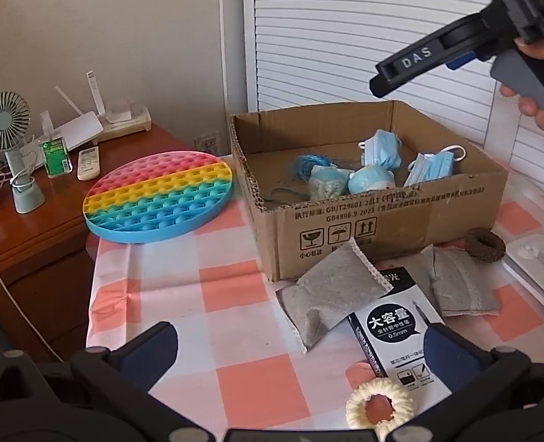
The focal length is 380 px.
**the depth at the spot at (144,228)?
[A] 39.3cm
[B] 62.9cm**
A

**What's the distance to the spot at (108,392) from the camera position?
[A] 7.2cm
[B] 4.3cm
[C] 20.3cm
[D] 12.1cm**
A

**please estimate depth for the spot at (258,228)
[A] 32.0cm
[B] 45.1cm**
A

**How far is the spot at (156,368) from where the picture was taken?
[A] 11.7cm
[B] 6.0cm
[C] 22.7cm**
A

**Camera distance of the spot at (433,345)?
[A] 6.2cm
[B] 3.2cm
[C] 11.7cm**
C

**Pick the nearer of the spot at (301,169) and the spot at (251,286).
[A] the spot at (301,169)
[B] the spot at (251,286)**
B

